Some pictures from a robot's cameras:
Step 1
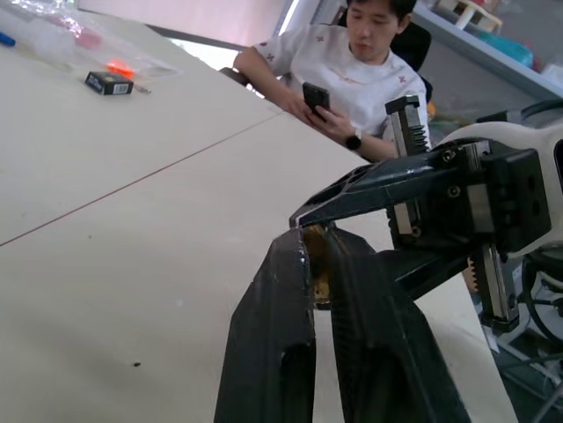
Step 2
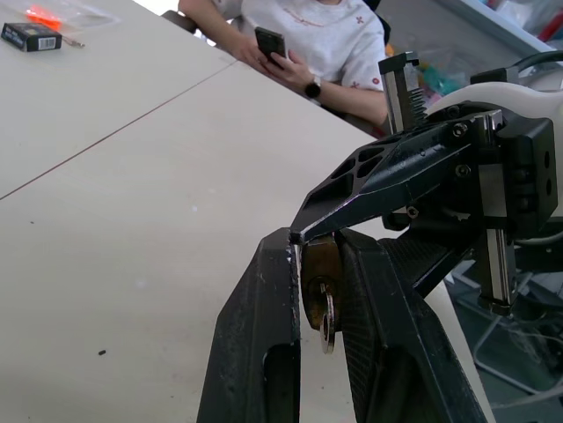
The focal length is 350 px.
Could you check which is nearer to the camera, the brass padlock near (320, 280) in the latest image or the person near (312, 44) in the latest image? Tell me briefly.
The brass padlock.
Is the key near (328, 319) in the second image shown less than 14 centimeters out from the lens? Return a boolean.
True
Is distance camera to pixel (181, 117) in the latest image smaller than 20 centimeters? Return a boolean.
False
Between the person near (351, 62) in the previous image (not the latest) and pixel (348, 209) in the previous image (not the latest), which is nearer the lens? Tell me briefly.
pixel (348, 209) in the previous image (not the latest)
